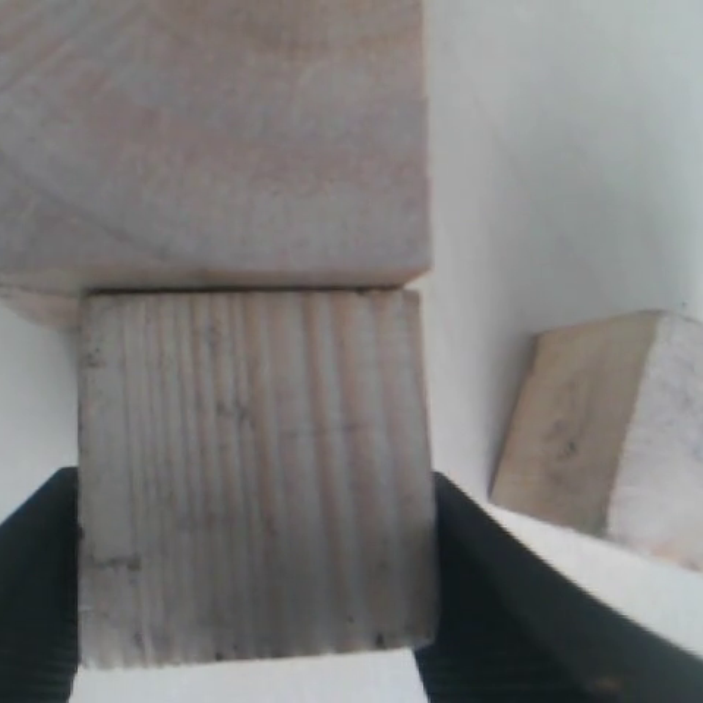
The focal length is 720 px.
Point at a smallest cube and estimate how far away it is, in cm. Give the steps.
Position in the image: (621, 440)
Opposite edges: (600, 538), (670, 313)
Size in the image = √((670 − 600)² + (538 − 313)²) = 236 px
True size ≈ 3.7 cm
Depth = focal length × true size / size in the image = 720 × 3.7 / 236 = 11.3 cm
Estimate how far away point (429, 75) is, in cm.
16.0
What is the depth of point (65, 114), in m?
0.083
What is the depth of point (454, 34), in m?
0.161
